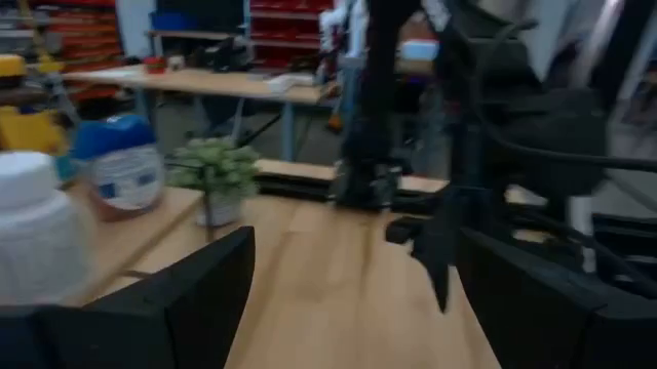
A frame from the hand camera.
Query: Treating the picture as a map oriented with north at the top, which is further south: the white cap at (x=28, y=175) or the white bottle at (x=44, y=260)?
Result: the white bottle
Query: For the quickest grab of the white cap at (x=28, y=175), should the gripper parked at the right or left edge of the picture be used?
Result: left
